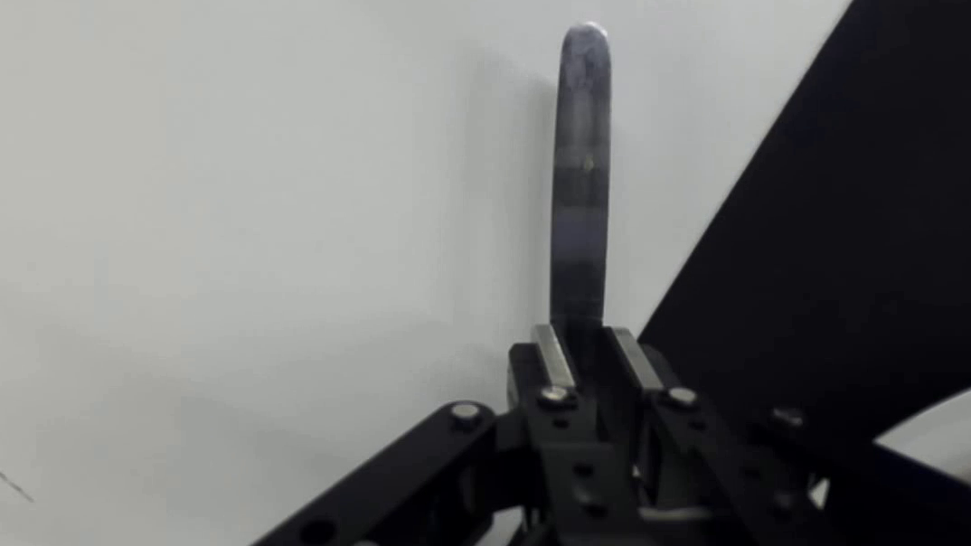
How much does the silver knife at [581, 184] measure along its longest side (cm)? about 7.7 cm
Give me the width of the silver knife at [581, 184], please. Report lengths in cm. about 1.5 cm
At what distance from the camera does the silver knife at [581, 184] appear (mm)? about 164 mm
